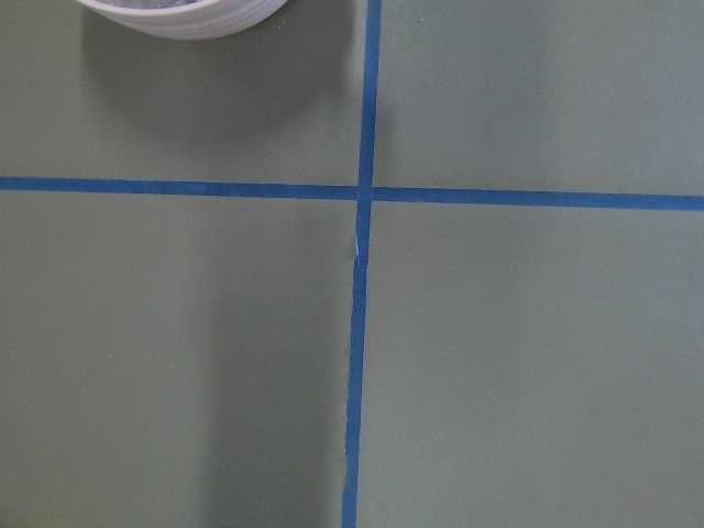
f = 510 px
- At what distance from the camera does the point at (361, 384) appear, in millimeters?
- 354 millimeters, roughly.
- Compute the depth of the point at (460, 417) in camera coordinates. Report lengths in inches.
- Estimated at 13.7 inches.
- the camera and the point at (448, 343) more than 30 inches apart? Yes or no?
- No.
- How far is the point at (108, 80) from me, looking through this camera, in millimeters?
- The point at (108, 80) sits about 380 millimeters away.
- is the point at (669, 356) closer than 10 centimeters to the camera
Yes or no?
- No.
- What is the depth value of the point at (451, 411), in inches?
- It's 13.7 inches away.
